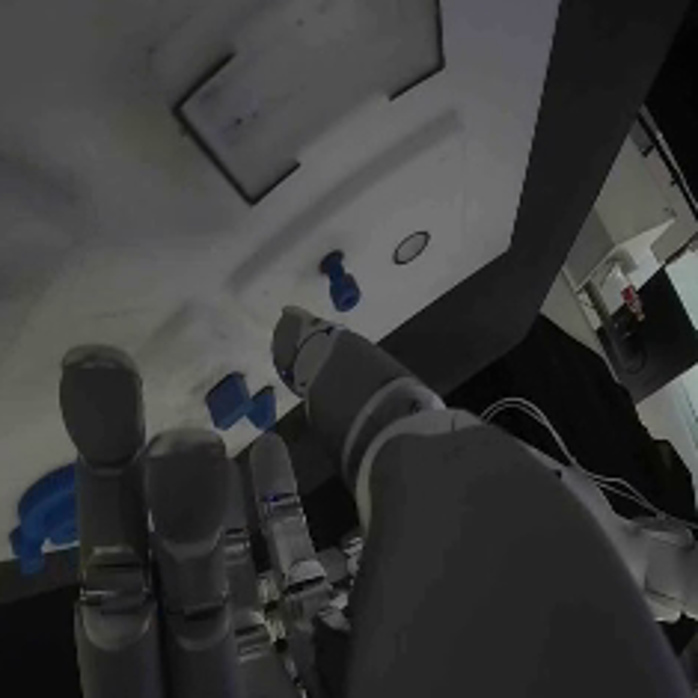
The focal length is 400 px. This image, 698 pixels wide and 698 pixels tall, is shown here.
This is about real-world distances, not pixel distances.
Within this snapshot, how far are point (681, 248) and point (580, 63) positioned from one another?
2994 millimetres

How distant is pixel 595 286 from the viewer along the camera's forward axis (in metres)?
1.455

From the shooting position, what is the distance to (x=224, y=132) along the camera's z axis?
0.311ft

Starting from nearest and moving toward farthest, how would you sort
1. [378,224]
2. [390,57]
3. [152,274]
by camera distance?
[390,57] < [152,274] < [378,224]

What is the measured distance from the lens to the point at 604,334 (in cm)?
147.0

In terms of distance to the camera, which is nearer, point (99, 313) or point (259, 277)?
point (99, 313)

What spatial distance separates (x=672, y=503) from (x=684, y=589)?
41.20 inches

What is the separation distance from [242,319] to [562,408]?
4.264 feet

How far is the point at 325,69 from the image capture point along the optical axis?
97mm

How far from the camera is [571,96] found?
176 mm

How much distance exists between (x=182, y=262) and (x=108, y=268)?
0.028m

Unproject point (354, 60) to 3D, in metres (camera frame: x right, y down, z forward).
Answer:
(0.000, -0.060, 0.098)

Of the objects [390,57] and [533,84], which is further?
[533,84]

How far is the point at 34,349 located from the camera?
0.118 metres

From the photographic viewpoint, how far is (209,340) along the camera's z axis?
18.5 cm

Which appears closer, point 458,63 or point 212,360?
point 458,63

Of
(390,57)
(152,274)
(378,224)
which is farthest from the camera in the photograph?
(378,224)

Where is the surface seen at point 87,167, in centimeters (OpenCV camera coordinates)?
(-6.8, -4.2, 9.4)

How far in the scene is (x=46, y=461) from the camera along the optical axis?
0.537 ft

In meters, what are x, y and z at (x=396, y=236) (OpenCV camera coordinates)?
(0.023, -0.045, 0.200)

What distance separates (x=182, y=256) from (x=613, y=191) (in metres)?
1.633

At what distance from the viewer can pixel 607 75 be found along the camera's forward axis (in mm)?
171

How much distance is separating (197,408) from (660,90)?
140.7 centimetres
